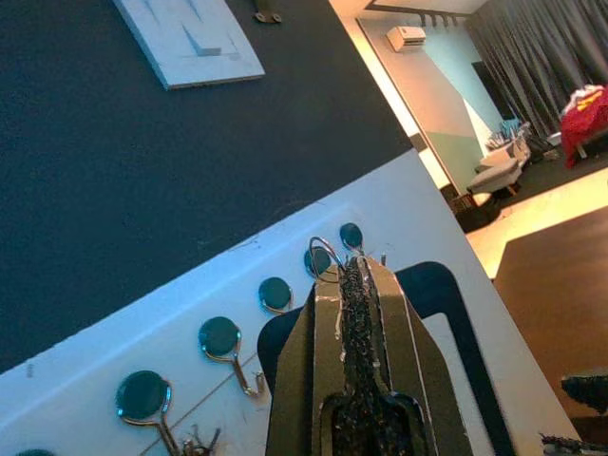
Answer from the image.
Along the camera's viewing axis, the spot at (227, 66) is 30.0cm out.
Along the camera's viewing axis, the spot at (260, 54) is 34.0cm out.
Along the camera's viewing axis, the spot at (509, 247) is 99.3cm out.
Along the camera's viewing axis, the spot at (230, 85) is 30.1cm out.
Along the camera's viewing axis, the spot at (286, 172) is 30.4cm out.
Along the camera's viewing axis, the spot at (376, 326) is 7.9cm out.
